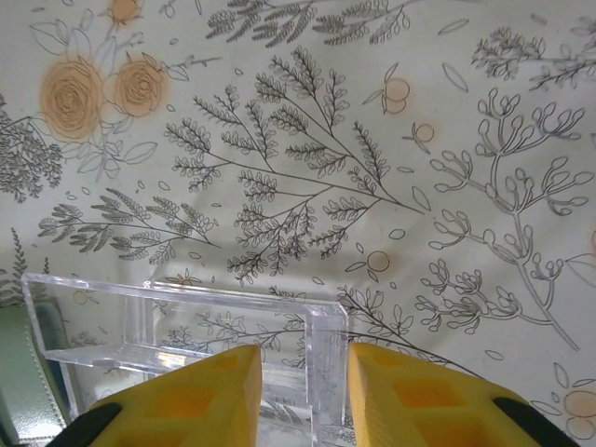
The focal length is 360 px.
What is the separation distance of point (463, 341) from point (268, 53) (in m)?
0.145

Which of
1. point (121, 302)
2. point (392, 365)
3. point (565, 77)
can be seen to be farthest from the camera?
point (121, 302)

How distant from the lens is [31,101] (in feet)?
0.630

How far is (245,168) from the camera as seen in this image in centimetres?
16.4

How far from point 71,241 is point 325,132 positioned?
14.9cm

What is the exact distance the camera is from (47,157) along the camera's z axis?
0.193m

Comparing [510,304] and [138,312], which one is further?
[138,312]

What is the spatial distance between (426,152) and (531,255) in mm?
56

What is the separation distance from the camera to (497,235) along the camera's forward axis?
140 millimetres

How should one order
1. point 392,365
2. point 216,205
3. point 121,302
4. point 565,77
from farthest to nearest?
point 121,302, point 216,205, point 565,77, point 392,365

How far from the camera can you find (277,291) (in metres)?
0.166

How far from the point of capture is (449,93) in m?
0.139

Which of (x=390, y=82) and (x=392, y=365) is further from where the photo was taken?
(x=390, y=82)

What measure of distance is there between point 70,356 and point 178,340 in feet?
0.201

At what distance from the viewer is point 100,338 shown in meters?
0.197

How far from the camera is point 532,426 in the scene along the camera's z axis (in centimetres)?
5.5

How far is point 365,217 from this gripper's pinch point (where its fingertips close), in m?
0.075

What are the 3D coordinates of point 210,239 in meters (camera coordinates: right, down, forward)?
(-0.043, 0.008, 0.173)

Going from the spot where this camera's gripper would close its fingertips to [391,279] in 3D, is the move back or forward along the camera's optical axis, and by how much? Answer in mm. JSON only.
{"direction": "forward", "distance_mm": 59}

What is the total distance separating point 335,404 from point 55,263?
16.7 cm

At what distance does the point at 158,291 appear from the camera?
179mm

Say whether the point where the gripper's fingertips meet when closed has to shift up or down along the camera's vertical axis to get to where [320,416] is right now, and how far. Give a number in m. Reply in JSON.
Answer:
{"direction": "down", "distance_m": 0.054}

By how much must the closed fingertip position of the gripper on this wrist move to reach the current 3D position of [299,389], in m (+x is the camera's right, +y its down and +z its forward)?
(-0.002, 0.042, 0.076)

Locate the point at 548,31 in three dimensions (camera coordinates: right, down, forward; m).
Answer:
(0.089, -0.069, 0.128)

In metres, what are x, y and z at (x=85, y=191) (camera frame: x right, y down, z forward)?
(-0.113, -0.017, 0.189)

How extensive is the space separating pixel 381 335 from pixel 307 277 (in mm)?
40

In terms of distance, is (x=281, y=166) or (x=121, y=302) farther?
(x=121, y=302)
